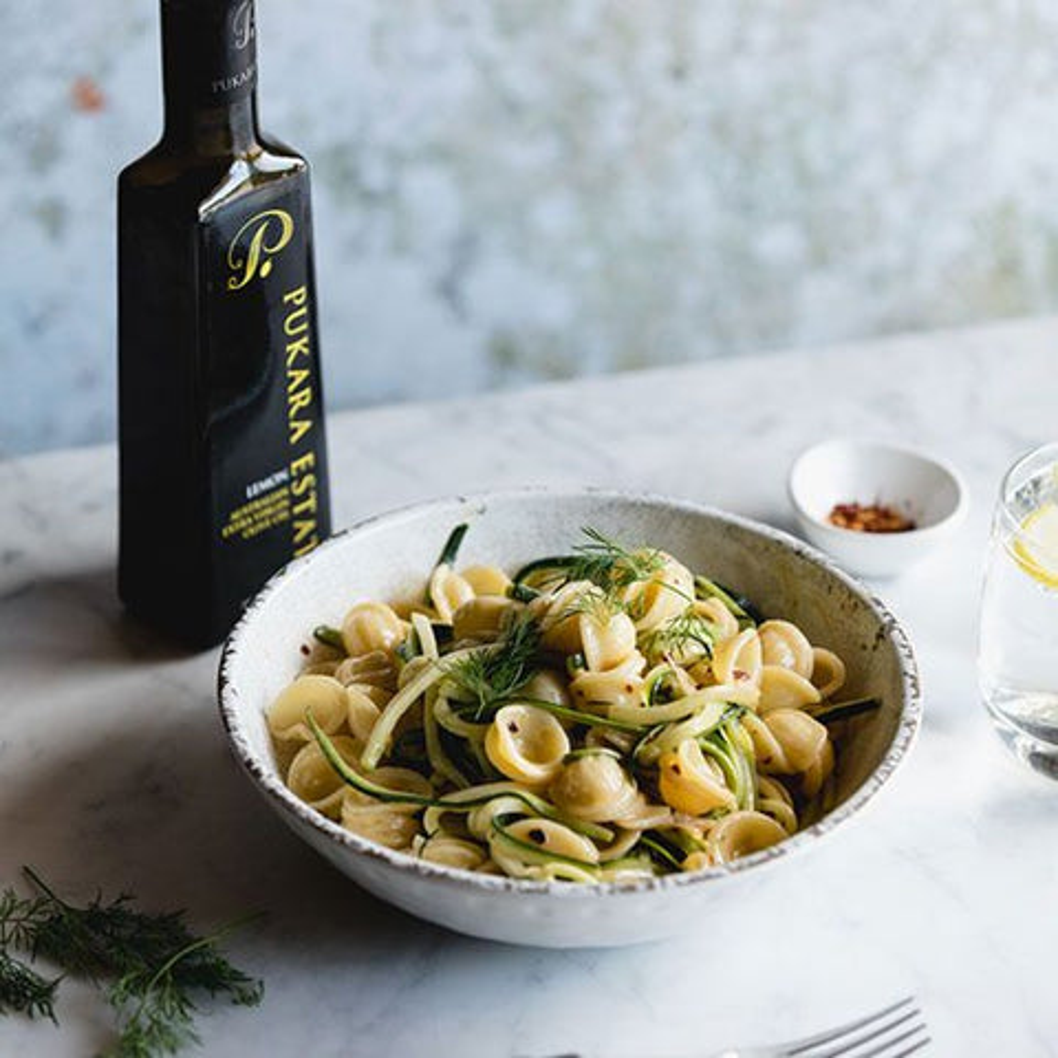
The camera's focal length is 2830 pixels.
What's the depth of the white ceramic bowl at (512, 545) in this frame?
964 mm
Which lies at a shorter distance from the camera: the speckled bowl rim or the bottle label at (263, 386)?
the speckled bowl rim
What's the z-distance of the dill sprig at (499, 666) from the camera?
859 mm
